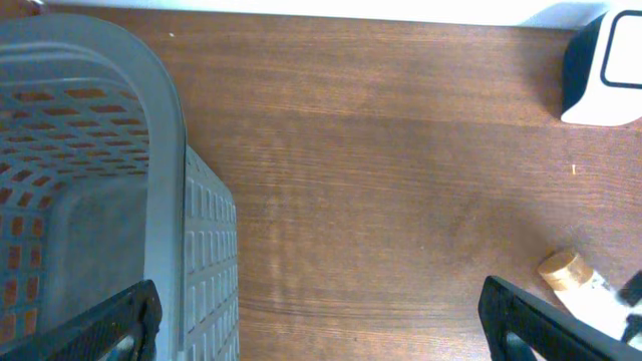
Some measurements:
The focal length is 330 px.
Prompt: I need to know whether the grey plastic basket at (100, 150) is less than 70 cm from the hand's fingertips.
(A) Yes (B) No
Response: A

